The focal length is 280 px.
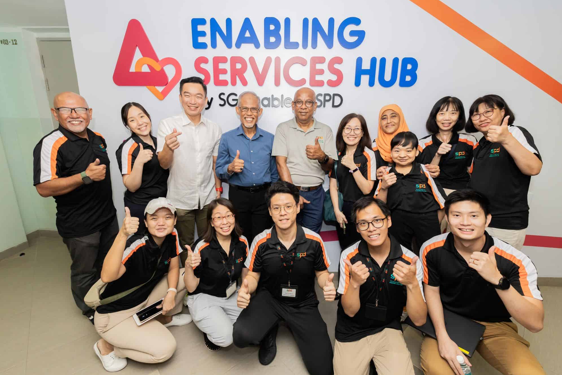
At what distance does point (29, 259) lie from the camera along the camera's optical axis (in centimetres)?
360

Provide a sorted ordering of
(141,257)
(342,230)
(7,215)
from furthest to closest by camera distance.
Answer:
(7,215) > (342,230) > (141,257)

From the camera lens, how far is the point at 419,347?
7.47 ft

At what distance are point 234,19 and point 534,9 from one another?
114 inches

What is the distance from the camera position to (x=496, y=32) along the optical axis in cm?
271

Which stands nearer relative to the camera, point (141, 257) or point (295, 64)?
point (141, 257)

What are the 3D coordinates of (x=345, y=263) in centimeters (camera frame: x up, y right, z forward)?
(-51, 44, 185)

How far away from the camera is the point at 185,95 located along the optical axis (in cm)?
252

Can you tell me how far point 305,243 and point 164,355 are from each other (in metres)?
1.31

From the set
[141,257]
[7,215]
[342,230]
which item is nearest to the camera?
[141,257]

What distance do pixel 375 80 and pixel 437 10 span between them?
2.73 feet

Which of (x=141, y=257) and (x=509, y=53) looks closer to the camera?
(x=141, y=257)

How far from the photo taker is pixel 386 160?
103 inches

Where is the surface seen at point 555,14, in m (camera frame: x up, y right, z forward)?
(1.65, 2.62, 2.65)

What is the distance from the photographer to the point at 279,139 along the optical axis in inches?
107

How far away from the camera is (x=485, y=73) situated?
2.80m

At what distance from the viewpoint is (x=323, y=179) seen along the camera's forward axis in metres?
2.81

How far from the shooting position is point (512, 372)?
5.25ft

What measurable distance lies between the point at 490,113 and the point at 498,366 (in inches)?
70.8

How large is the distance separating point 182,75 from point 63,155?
1.38 metres

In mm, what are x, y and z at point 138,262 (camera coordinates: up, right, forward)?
(-579, -1094, 2107)

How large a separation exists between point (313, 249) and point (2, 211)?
13.8 feet
